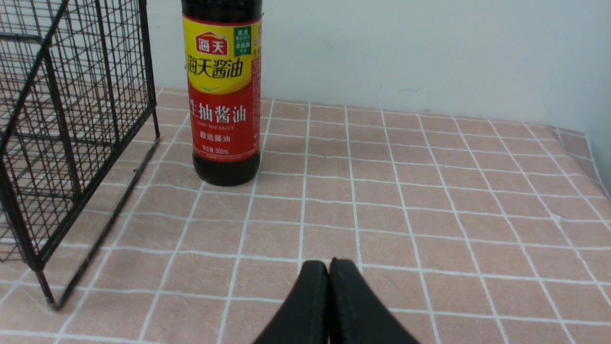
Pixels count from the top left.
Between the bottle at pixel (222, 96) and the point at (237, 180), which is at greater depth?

The point at (237, 180), it's more distant.

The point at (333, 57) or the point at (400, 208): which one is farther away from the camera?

That's the point at (333, 57).

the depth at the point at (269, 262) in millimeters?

The depth is 346 millimeters.

